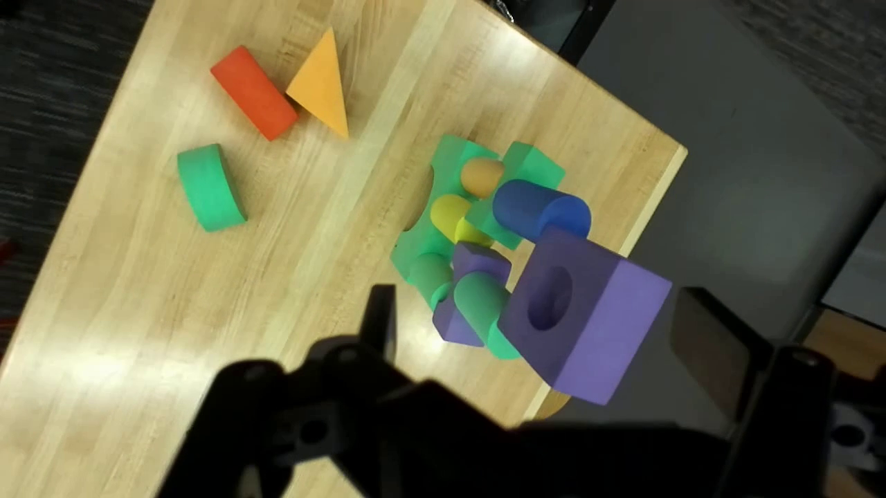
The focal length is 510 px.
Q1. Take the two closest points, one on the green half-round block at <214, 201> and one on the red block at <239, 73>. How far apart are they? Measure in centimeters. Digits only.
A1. 4.0

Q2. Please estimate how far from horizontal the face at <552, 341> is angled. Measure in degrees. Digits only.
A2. 90

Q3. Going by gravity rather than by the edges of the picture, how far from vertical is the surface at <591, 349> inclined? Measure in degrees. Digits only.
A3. 85

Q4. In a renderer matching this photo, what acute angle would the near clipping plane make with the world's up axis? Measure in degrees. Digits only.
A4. 64

